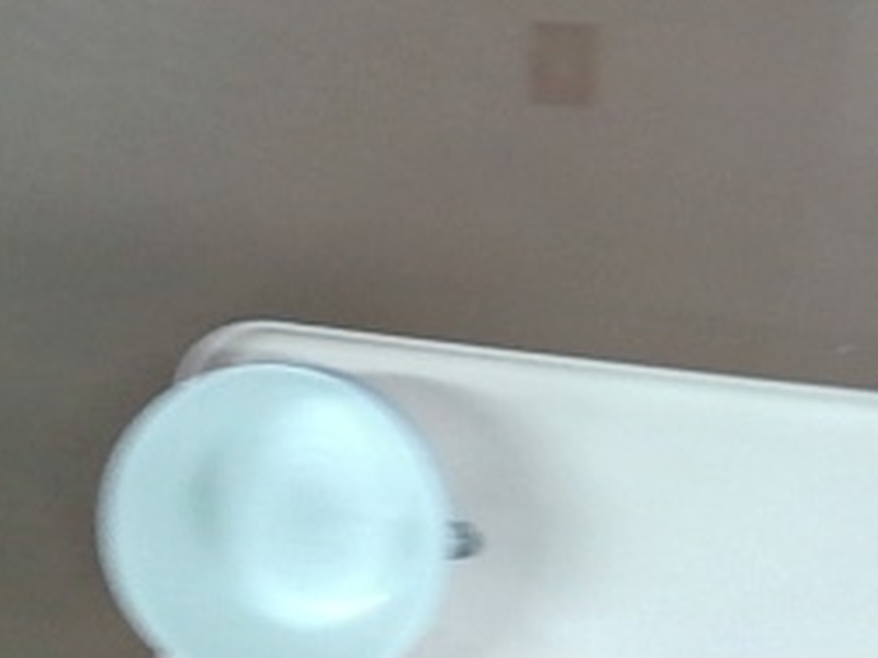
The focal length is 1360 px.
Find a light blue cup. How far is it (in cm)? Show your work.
Location: (278, 526)
Edge pixels: (121, 444), (435, 615)
Size in pixels = sqrt((435 - 121)**2 + (615 - 444)**2) = 358 px
Real size ~ 12.3 cm
Distance from the camera = focal length * real size / size in pixels = 1360 * 12.3 / 358 = 46.7 cm
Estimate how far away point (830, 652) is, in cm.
52.7
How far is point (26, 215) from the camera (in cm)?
51.0
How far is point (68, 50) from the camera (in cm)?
50.0
